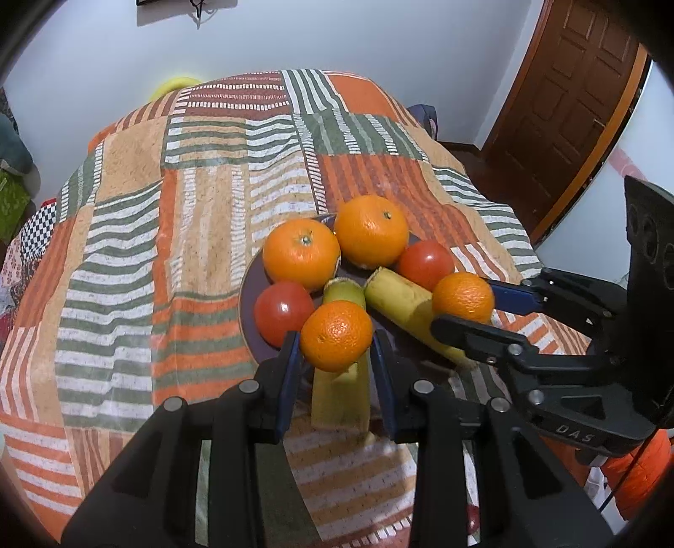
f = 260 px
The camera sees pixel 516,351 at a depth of nine centimetres.
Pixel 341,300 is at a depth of twelve centimetres.
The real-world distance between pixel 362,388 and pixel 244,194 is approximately twenty-five centimetres.
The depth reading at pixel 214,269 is twenty-two centimetres.
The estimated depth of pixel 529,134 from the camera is one hundred twenty-nine centimetres.
